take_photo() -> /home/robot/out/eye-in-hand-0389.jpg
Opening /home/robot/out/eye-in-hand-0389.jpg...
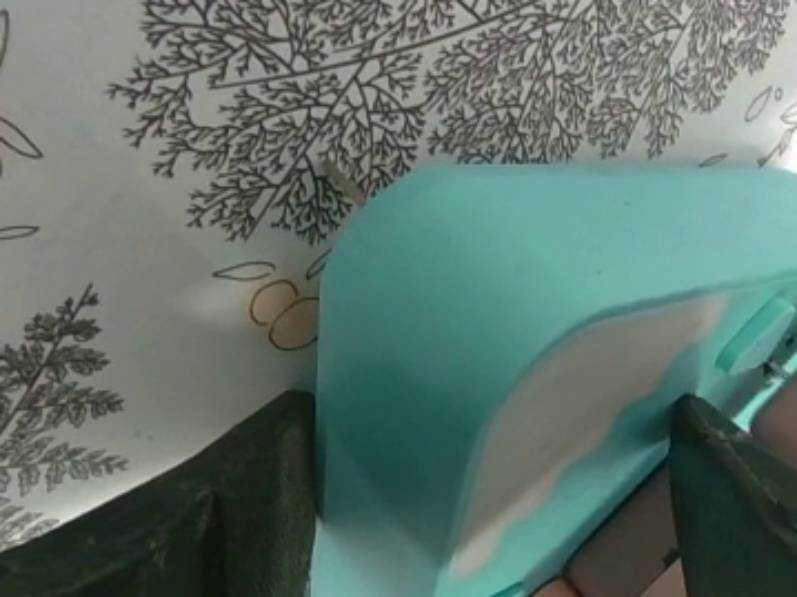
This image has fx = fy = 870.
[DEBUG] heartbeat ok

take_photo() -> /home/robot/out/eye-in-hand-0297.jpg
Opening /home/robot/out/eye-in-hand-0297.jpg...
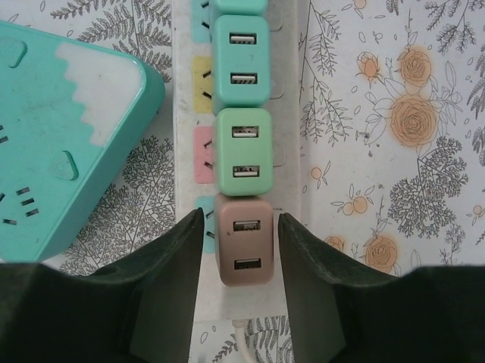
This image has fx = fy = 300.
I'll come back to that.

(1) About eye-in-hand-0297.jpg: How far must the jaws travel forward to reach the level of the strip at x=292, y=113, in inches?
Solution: For the fingertips to be even with the strip at x=292, y=113, the arm must advance 3 inches.
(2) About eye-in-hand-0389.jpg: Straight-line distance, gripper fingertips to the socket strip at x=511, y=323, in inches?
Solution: Distance from the claw tips to the socket strip at x=511, y=323 is estimated at 2 inches.
